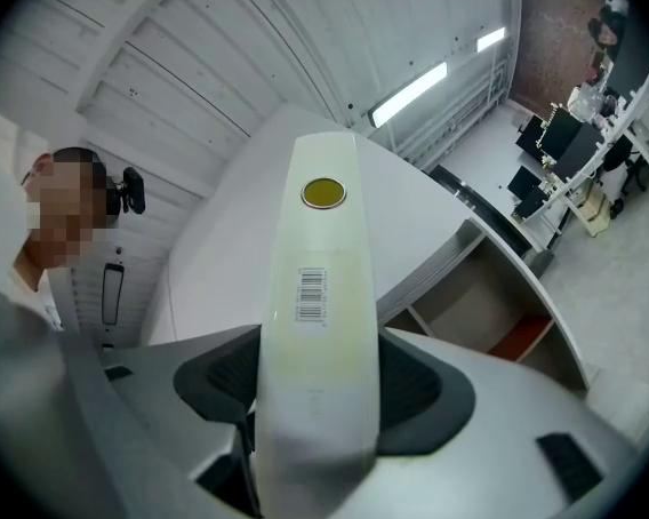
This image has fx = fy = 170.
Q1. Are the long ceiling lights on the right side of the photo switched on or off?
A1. The ceiling lights on the right are switched on.

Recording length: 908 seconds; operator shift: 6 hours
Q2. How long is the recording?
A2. The recording is 908 seconds long.

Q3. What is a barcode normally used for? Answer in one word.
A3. Scanning

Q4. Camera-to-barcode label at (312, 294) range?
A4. 9.1 centimeters.

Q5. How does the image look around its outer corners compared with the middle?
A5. Darker, with wide-angle distortion

